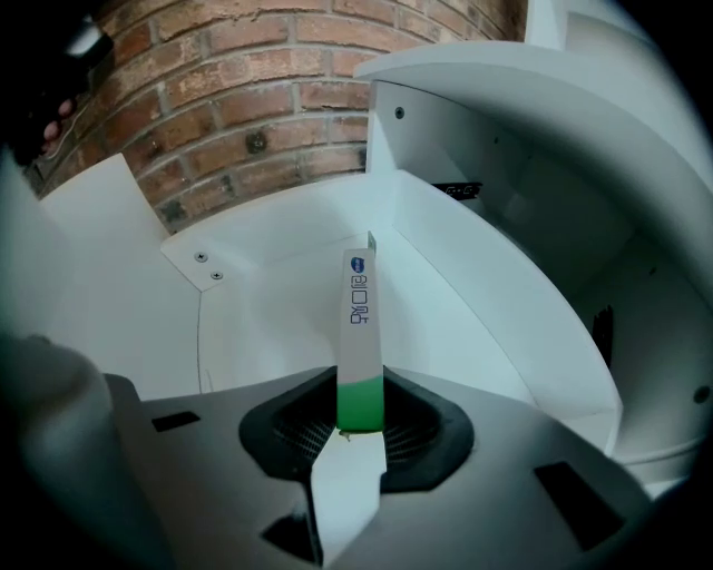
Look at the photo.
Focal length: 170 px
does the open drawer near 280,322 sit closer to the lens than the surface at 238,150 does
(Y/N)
Y
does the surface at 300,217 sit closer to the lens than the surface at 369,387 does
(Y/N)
N
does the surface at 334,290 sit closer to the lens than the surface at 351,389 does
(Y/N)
N
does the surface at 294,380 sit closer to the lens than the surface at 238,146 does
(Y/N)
Y
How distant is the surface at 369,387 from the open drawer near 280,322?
4.5 inches
